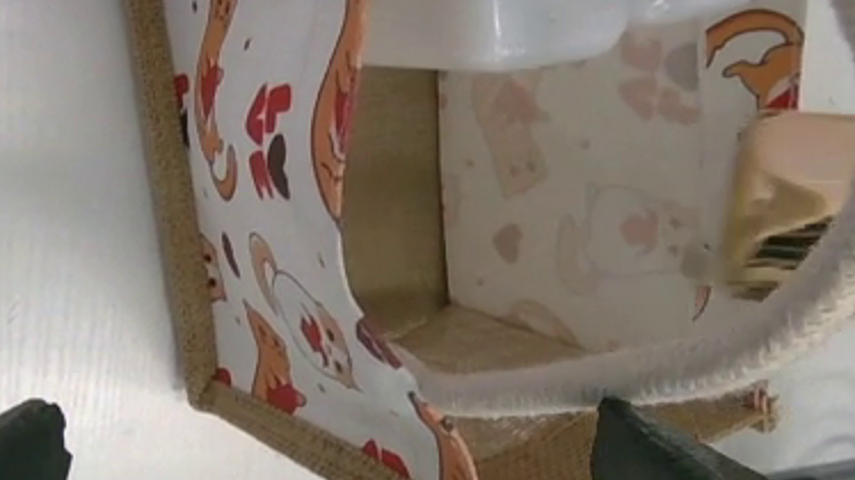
Give me the side offset to the bag near x=259, y=161, measured from the fingertips.
In the left-right direction, the bag near x=259, y=161 is displaced from the claw by 0.019 meters to the left.
From the tips of the fingers, how far forward along the approach axis is the bag near x=259, y=161?
Moving straight along its axis, the tool tip reaches the level of the bag near x=259, y=161 after 0.094 meters.
